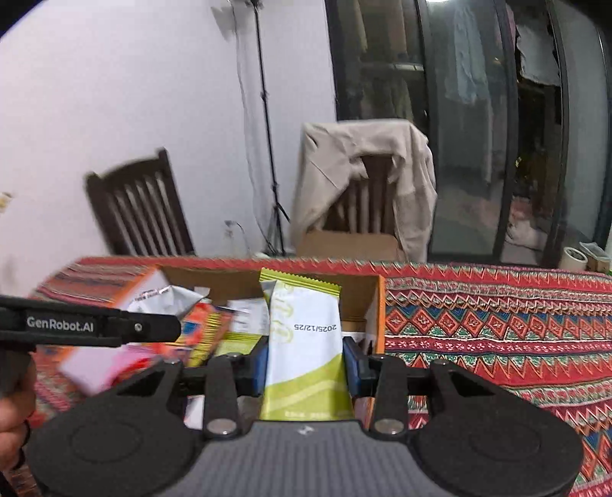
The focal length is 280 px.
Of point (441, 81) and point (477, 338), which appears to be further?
point (441, 81)

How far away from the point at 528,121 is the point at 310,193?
2.995m

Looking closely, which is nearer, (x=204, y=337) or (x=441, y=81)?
(x=204, y=337)

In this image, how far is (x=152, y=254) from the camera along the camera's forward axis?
90.7 cm

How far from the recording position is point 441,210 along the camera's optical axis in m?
1.830

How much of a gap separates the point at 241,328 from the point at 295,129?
1.449 m

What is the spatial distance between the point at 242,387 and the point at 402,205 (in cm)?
100.9

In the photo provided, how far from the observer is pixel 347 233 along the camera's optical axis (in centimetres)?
108.1

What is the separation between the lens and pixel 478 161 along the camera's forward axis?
1.696m

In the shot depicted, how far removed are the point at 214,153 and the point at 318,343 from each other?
1.339 m

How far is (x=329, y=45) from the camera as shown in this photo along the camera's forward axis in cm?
124.2

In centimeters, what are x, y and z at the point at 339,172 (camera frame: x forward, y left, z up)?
(98.3, -11.8, 37.6)

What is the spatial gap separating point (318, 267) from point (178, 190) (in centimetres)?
87.3

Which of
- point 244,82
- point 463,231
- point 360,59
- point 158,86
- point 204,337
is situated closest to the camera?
point 204,337

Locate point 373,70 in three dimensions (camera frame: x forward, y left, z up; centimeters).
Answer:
(141.4, -41.5, 130.3)

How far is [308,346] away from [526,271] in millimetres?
473

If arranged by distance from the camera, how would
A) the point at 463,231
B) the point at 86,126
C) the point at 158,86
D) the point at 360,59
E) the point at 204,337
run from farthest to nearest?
1. the point at 463,231
2. the point at 360,59
3. the point at 158,86
4. the point at 86,126
5. the point at 204,337

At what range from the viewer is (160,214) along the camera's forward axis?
94.0cm

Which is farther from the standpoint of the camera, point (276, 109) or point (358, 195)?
point (276, 109)

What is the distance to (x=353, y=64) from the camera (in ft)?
4.640

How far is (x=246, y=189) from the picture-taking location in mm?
1556

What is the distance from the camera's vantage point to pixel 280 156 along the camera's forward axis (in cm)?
152.5

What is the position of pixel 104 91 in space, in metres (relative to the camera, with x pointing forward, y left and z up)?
(0.589, 0.657, 0.598)
